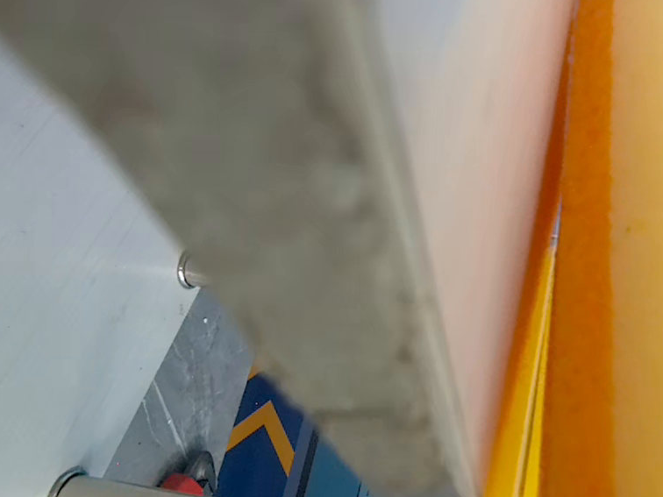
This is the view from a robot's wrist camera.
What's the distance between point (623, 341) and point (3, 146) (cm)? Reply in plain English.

It's about 34.2 centimetres.

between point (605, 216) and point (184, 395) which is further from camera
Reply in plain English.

Point (184, 395).

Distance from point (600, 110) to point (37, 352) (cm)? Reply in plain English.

Estimated: 35.6 centimetres.

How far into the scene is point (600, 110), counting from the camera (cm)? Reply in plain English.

About 9.6 centimetres.

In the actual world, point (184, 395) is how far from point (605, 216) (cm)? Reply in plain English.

It's about 56.5 centimetres.

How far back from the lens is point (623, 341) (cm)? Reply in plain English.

7.4 centimetres from the camera.

